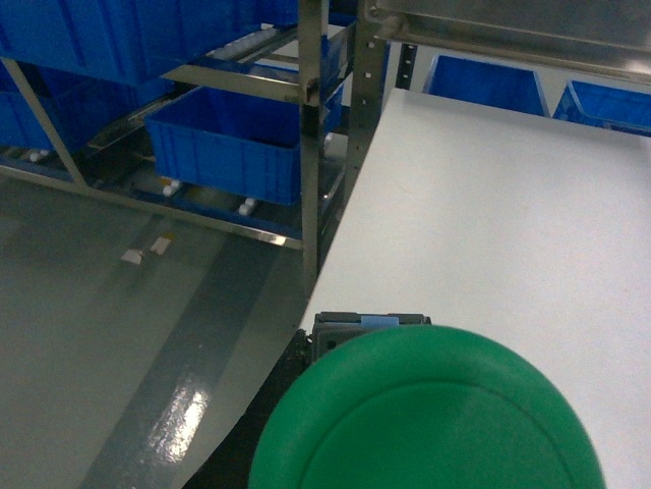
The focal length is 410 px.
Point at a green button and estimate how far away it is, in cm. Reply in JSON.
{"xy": [433, 412], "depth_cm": 7.0}
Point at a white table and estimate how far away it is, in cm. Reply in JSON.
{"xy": [488, 223], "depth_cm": 41.9}
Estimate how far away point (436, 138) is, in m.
0.52
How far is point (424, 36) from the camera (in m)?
0.52
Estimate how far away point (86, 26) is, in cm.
55.6
